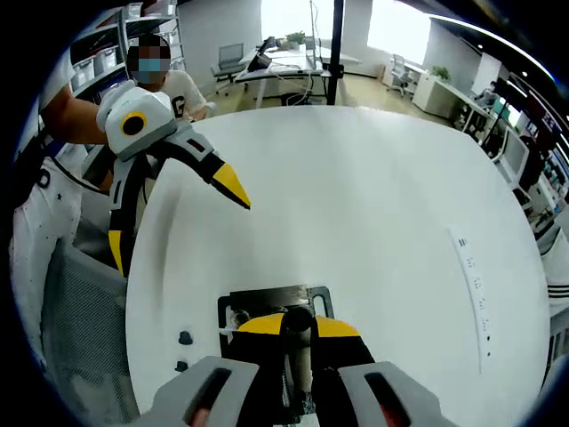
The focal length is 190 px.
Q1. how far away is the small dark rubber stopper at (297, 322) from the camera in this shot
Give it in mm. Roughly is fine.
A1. 112 mm

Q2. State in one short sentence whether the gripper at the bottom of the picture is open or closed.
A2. The gripper looks mostly closed, with its jaws close together around a dark object.

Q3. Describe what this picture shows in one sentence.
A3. A wide-angle view of a white table in an office, with a gripper with yellow-tipped jaws at a dark object in the foreground, two small dark pieces nearby, a white strip on the right, and another yellow-tipped gripper on the left near people.

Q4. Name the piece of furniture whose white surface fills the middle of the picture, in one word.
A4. Table

